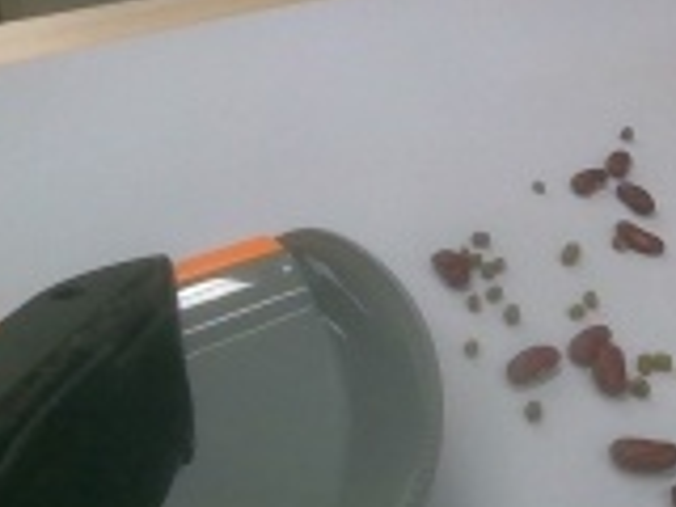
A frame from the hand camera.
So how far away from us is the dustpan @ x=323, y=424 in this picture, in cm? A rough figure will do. Estimated at 23 centimeters.
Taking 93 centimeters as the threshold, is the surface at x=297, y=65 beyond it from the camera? No.
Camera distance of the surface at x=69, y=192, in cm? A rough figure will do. The camera is 32 centimeters from the surface at x=69, y=192.
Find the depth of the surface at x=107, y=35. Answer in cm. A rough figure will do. Maybe 48 centimeters.
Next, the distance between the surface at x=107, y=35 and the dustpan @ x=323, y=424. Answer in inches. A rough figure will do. I'd say 13 inches.
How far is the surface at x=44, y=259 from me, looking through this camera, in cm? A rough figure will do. Estimated at 29 centimeters.
